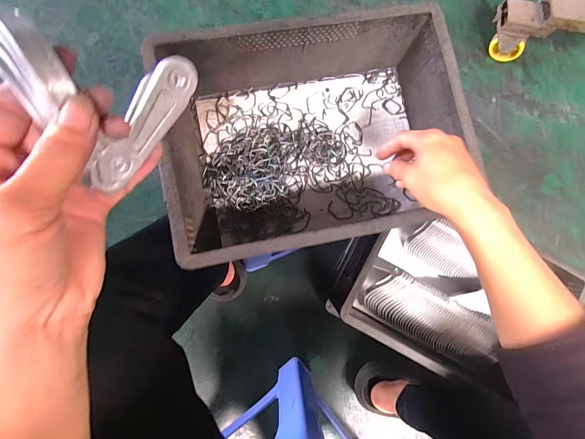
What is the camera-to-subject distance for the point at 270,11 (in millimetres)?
747

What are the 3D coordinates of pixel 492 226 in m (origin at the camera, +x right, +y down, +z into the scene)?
(0.155, 0.006, 0.237)

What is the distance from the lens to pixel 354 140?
0.454m

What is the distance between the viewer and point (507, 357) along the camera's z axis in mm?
241

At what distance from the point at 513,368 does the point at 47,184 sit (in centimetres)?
31.5

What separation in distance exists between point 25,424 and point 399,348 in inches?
16.80

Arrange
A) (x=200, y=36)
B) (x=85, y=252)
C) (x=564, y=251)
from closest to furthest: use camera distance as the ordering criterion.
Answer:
(x=85, y=252), (x=200, y=36), (x=564, y=251)

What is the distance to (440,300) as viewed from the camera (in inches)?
21.21

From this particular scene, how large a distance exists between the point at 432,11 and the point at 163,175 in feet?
1.152

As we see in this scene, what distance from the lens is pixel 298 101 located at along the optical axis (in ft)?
1.481

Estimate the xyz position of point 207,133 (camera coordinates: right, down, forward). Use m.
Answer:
(-0.116, -0.119, 0.441)

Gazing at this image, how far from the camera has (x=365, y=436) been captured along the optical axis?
66.7cm

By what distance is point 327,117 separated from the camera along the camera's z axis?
454mm

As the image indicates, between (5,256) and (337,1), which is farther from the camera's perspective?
(337,1)

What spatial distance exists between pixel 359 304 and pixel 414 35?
0.433m

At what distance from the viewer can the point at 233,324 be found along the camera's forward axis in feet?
2.209

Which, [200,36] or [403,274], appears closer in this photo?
[200,36]

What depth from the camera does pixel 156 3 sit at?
0.731 metres

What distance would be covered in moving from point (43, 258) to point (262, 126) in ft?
1.128

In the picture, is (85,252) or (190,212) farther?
(190,212)

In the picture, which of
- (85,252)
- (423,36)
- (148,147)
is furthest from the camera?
(423,36)

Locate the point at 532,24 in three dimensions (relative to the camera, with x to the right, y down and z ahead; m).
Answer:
(0.513, -0.416, 0.638)

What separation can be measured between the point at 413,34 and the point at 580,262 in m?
0.712
